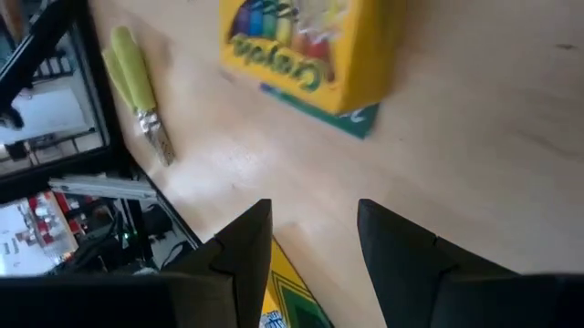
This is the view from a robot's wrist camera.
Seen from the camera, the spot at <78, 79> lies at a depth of 41.6 cm.
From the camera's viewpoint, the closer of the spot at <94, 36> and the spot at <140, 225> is the spot at <94, 36>.
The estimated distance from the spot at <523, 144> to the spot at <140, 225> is 63.5 cm.
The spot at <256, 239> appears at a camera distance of 7.5 cm.
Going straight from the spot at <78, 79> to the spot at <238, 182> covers 34.5 cm.
